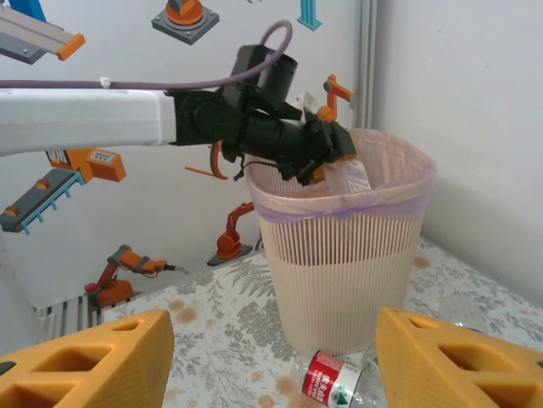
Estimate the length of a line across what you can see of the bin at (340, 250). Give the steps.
Physical size ≈ 21.6 cm
Edge pixels: (268, 262), (421, 224)
Apparent size = √((421 - 268)² + (262 - 224)²) = 158 px
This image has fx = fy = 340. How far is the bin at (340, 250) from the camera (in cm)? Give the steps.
Depth = focal length · physical size / apparent size = 340 · 21.6 / 158 = 46.5 cm
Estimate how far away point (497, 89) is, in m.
0.603
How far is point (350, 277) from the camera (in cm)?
46.7
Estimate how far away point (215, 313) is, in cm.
64.3
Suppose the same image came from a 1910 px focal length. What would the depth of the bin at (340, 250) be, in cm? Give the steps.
Depth = focal length · physical size / apparent size = 1910 · 21.6 / 158 = 261.1 cm
